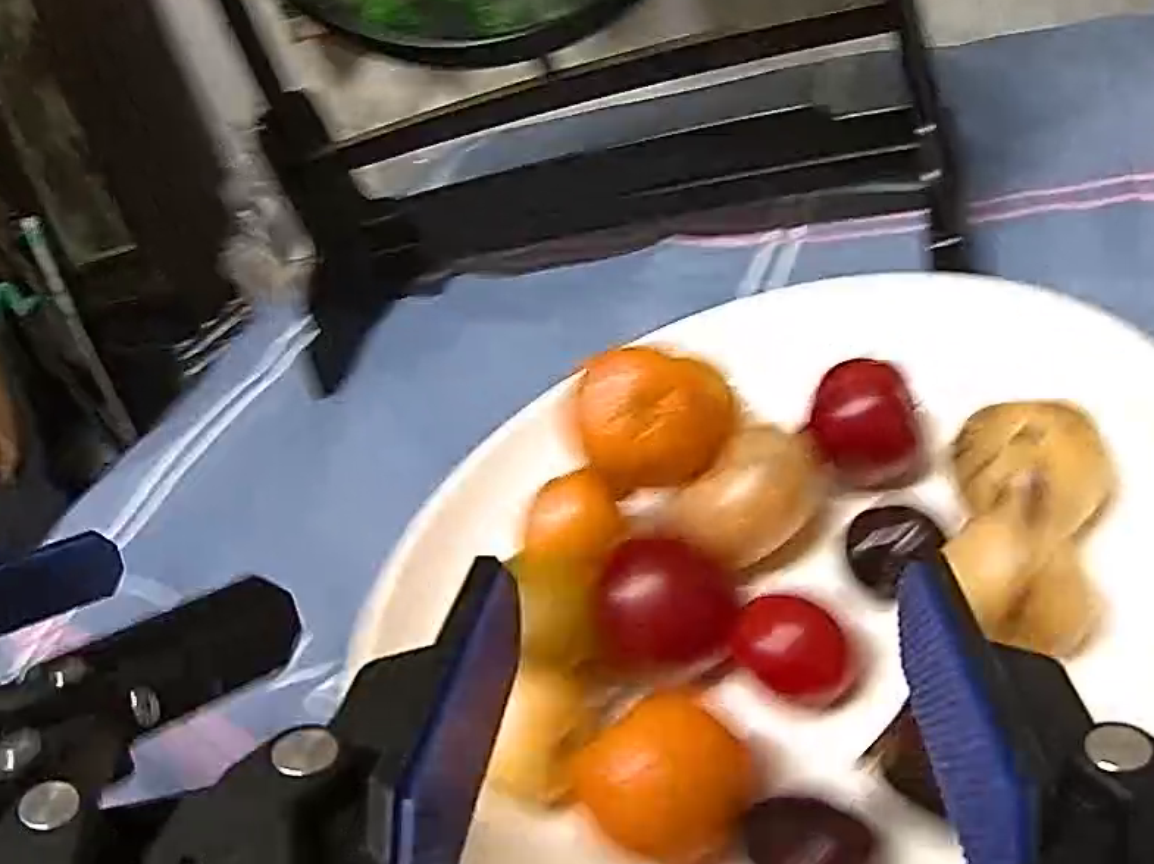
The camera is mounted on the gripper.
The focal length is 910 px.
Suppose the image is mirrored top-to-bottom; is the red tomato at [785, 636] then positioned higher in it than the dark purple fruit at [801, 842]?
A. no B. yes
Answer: A
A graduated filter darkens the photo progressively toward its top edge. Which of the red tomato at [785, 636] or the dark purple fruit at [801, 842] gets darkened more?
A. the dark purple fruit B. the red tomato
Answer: B
